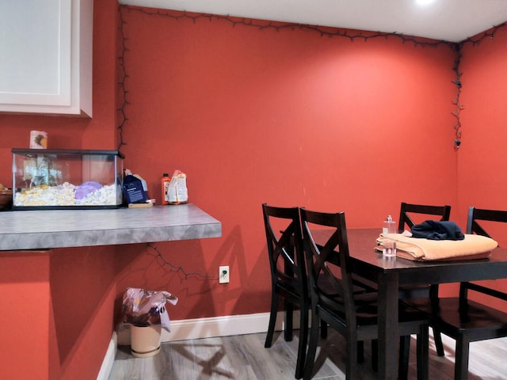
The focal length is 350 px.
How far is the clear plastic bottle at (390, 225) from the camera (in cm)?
197.5
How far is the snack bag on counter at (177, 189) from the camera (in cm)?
223.8
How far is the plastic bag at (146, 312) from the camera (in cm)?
215.2
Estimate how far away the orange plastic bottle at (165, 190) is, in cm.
227.3
